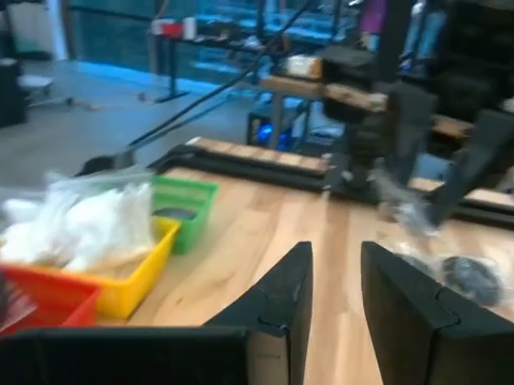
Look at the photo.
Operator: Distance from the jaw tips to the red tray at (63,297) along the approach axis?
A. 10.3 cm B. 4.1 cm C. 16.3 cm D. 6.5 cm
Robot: C
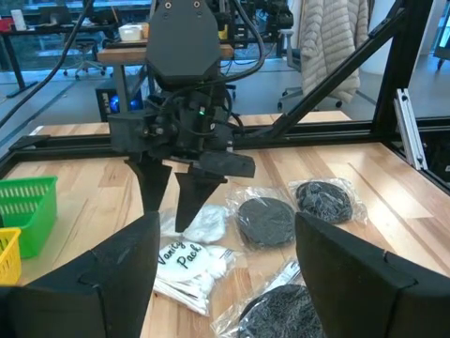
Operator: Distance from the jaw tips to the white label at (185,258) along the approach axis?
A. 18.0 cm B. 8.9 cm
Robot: A
